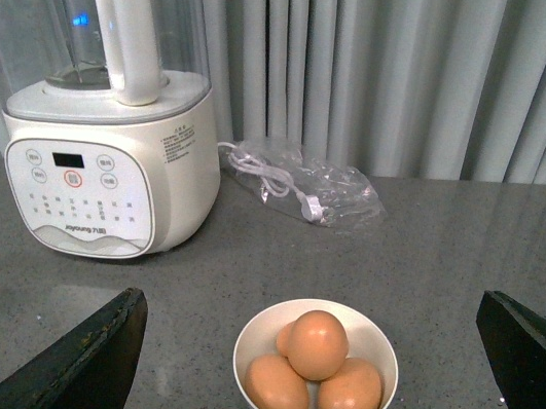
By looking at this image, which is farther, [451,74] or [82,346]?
[451,74]

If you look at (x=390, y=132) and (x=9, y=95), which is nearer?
(x=9, y=95)

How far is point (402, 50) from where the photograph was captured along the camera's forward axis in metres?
0.57

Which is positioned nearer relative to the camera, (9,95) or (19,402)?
(19,402)

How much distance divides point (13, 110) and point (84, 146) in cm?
8.4

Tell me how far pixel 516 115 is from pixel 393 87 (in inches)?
7.42

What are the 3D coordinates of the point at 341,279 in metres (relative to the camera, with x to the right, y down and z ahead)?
(0.075, 0.081, 0.444)

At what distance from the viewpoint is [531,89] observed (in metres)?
0.58

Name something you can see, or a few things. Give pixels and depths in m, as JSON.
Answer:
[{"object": "white bowl", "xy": [385, 369], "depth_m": 0.299}, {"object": "egg", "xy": [317, 344], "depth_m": 0.273}]

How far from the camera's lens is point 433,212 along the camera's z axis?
1.880ft

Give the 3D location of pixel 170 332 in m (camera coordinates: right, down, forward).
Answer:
(-0.094, 0.118, 0.373)

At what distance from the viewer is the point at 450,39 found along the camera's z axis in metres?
0.58

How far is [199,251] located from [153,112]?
0.18 metres

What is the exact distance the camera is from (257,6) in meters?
0.54

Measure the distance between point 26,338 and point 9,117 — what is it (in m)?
0.20

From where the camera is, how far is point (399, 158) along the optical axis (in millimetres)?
665

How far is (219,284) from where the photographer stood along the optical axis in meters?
0.43

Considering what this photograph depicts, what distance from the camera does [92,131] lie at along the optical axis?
1.197 ft
